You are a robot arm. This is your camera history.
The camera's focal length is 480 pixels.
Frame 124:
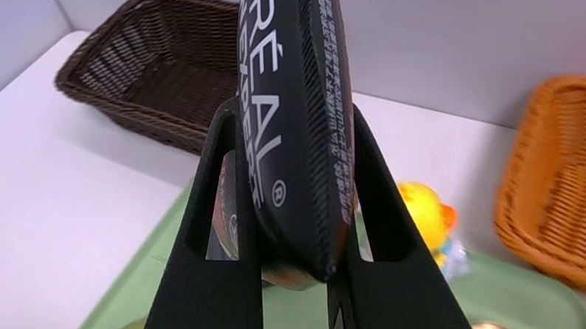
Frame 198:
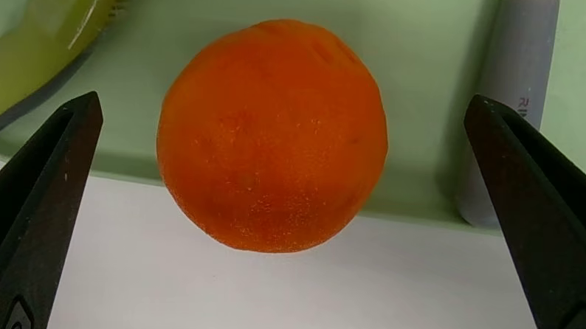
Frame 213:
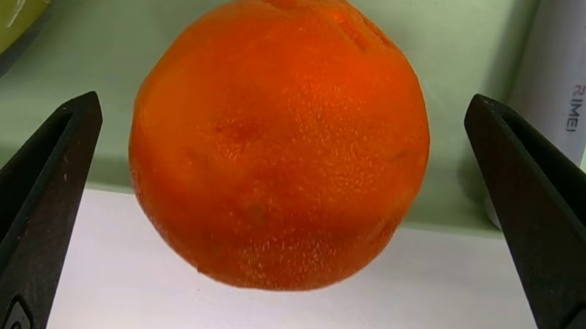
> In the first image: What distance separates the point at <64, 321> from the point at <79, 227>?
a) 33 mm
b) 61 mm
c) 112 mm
c
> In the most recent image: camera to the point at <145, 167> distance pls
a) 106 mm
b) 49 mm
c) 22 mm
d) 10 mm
a
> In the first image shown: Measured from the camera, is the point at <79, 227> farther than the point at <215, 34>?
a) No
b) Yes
a
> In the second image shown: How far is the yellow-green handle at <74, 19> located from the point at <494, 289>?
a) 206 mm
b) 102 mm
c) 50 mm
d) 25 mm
a
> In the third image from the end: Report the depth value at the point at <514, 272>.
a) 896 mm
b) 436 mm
b
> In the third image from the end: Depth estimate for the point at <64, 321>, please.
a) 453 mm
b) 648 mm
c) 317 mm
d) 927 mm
a
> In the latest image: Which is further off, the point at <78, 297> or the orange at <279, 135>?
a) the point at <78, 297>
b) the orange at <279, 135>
a
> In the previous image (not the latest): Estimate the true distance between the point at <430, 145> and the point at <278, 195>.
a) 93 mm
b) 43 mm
a
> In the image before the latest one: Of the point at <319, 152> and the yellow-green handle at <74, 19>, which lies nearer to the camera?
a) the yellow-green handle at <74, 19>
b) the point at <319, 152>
b
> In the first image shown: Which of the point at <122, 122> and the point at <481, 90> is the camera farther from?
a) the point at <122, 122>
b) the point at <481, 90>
a
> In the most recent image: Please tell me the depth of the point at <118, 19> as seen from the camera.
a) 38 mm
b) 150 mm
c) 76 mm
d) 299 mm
b
